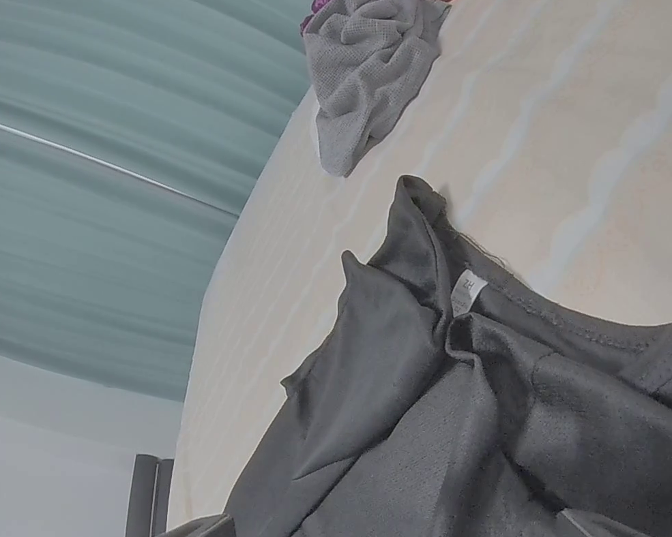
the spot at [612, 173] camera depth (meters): 0.124
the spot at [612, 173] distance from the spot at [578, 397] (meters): 0.098
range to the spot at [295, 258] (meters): 0.469
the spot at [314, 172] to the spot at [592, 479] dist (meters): 0.534
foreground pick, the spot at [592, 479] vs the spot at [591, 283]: spot at [592, 479]
